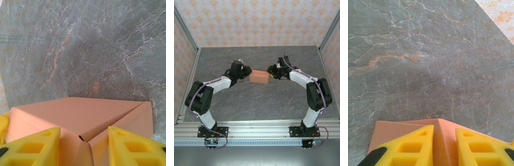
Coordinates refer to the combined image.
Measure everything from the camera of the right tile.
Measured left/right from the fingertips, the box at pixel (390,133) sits 53 millimeters left.
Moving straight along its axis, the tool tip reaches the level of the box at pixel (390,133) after 26 millimeters.
